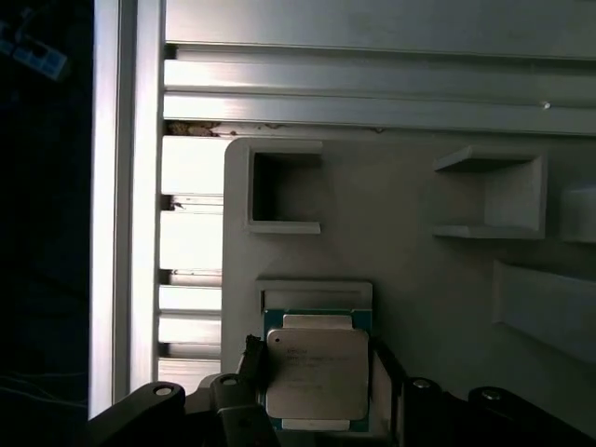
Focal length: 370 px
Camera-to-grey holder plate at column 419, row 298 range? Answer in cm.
around 19.1cm
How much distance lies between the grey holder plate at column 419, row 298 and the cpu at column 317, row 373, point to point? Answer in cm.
around 7.1cm
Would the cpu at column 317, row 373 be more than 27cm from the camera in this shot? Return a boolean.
false
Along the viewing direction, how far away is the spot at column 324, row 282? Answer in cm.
around 17.9cm
